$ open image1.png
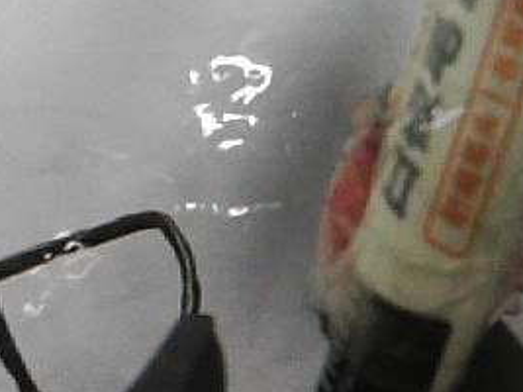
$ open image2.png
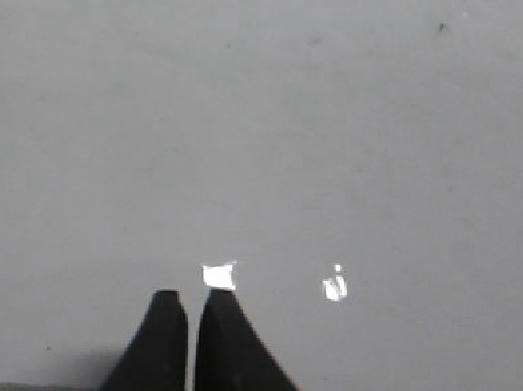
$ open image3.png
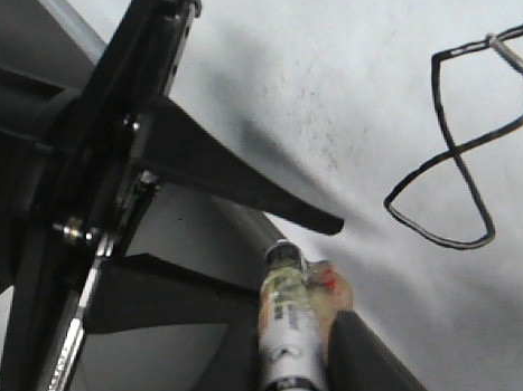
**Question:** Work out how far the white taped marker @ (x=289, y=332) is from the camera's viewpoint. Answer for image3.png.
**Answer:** 114 mm.

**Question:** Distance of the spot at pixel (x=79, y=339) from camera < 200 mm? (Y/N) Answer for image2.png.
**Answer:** Y.

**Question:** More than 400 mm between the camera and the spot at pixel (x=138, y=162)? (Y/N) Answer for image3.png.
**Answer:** N.

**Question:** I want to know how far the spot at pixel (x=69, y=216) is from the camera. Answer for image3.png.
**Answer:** 171 mm.

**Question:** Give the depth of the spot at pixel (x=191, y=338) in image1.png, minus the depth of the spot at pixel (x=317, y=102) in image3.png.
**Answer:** -137 mm.

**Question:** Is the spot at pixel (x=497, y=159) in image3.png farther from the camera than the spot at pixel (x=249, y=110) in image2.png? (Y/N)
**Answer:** Y.

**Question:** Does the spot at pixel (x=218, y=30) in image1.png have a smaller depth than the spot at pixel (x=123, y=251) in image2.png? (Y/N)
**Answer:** N.

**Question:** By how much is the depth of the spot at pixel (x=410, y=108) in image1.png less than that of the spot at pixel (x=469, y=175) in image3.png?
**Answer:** 98 mm.

